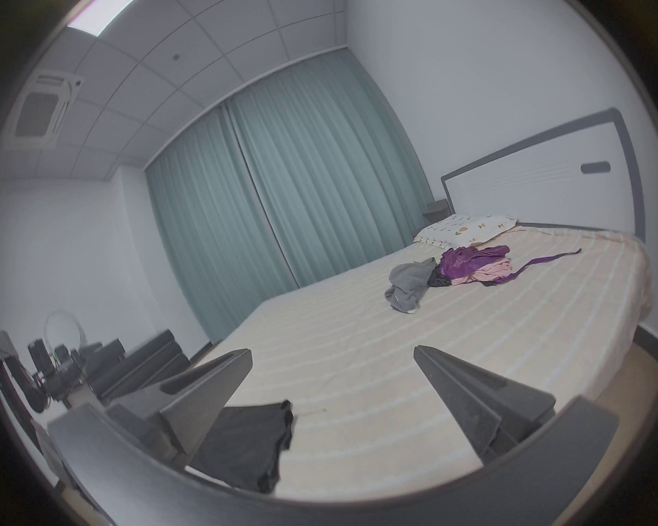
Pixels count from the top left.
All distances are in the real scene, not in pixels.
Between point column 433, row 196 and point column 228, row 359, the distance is 2.1 m.
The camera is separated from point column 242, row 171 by 1.7 m.
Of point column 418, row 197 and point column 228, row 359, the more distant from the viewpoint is point column 418, row 197.
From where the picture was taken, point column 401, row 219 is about 1.7 m away.
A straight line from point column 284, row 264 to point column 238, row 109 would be 1.9 m long.
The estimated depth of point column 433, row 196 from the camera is 1.6 m.
